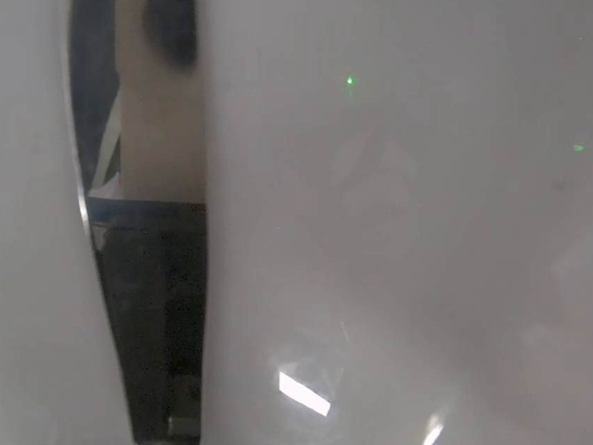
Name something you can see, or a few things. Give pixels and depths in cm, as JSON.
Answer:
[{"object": "knife", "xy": [159, 292], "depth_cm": 6.7}]

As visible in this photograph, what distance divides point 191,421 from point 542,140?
6.4cm

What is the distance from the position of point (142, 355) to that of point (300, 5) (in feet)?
0.165

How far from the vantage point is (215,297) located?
6.9cm

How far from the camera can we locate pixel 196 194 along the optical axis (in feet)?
0.204

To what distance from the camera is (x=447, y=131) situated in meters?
0.067

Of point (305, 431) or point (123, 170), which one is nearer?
point (123, 170)

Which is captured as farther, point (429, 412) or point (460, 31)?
point (429, 412)

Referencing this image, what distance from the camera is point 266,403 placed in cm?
7.9

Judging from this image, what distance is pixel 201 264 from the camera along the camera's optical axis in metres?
0.066

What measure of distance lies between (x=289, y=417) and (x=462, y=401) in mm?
30

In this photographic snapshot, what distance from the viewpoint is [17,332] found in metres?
0.065

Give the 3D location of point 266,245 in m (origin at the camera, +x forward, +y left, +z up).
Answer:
(0.068, 0.005, -0.003)

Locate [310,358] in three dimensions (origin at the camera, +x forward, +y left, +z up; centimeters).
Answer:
(7.8, -0.2, -2.1)

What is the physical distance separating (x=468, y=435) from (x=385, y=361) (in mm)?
24

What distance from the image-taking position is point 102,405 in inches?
2.85

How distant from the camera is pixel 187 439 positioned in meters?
0.078
